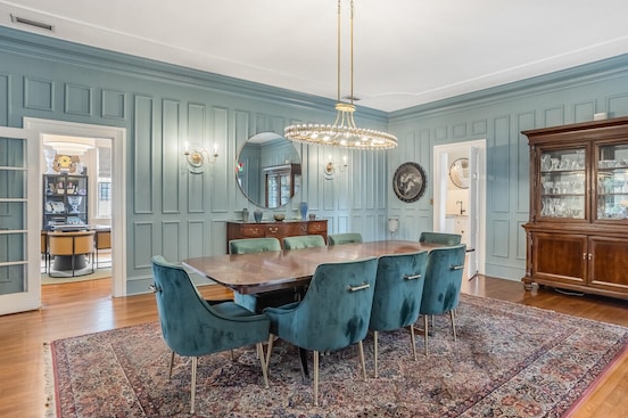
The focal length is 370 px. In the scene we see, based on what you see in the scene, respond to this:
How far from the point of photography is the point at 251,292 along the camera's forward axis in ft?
7.03

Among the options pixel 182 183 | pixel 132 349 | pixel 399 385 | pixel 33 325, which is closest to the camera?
pixel 399 385

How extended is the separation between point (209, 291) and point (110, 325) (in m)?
1.48

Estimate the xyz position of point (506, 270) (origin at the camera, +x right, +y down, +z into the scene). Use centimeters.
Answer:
(292, 93, 573)

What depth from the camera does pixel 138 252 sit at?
468 centimetres

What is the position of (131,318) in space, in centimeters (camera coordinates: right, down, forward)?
(-186, 111, 376)

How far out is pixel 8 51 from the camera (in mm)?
3829

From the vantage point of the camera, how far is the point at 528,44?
167 inches

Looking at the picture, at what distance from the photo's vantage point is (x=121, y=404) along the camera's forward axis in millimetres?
2158

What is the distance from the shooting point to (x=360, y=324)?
93.8 inches

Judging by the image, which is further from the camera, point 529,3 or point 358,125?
point 358,125

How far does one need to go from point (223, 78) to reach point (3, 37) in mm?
2389

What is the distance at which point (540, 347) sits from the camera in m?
3.08

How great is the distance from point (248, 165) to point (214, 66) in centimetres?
146

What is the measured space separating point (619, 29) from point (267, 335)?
4.54 metres

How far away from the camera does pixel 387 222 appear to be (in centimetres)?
751

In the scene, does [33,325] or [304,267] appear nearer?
[304,267]

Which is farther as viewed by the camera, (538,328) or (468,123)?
(468,123)

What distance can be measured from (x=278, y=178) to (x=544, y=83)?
159 inches

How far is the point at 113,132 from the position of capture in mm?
4463

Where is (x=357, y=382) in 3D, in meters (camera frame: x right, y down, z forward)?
(0.29, 1.14, 2.47)

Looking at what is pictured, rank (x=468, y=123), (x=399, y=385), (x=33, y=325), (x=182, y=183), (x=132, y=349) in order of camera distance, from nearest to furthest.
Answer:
(x=399, y=385), (x=132, y=349), (x=33, y=325), (x=182, y=183), (x=468, y=123)

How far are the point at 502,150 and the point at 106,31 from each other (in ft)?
18.0
